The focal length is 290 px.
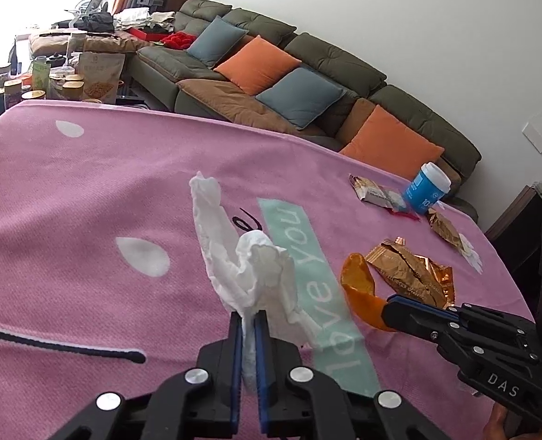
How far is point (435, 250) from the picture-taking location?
336mm

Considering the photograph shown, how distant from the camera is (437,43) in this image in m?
1.221

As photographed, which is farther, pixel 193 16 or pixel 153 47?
pixel 193 16

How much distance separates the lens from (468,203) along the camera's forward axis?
1358 mm

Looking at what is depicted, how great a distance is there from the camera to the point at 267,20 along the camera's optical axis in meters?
1.759

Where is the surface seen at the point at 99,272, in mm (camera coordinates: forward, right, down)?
(119, -83, 24)

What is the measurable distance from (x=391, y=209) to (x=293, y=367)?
0.309 metres

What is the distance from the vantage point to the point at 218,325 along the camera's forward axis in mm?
133

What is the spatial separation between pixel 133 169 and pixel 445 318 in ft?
0.734

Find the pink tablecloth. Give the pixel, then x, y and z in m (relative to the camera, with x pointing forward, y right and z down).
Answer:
[58,226], at (0.121, -0.112, 0.001)

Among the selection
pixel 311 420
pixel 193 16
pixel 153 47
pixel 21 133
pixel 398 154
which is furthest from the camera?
pixel 193 16

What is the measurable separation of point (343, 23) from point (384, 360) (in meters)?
2.052

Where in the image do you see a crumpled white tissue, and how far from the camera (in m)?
(243, 263), 0.125 m

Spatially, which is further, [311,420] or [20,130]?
[20,130]

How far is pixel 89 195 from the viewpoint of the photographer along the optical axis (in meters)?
0.143

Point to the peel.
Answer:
(359, 291)

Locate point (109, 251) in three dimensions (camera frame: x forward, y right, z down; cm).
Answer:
(12.8, -8.2, 1.5)

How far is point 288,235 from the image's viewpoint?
0.214 m

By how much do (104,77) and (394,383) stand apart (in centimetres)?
103.2

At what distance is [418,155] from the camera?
1203 millimetres
